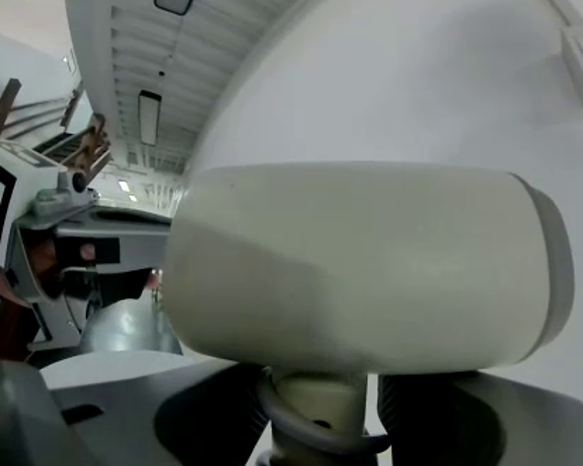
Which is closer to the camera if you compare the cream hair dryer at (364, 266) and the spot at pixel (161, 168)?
That's the cream hair dryer at (364, 266).
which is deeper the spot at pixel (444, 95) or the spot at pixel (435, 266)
The spot at pixel (444, 95) is more distant.
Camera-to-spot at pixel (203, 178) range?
That's 7.0 centimeters.
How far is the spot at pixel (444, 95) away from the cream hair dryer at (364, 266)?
Best guess: 30.6 centimeters.
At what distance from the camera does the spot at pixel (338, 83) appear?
The spot at pixel (338, 83) sits about 40.2 centimeters away.
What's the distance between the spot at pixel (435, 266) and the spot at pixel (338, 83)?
Straight line: 48.9 centimeters.
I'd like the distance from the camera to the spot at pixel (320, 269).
The depth is 5.0 centimeters.
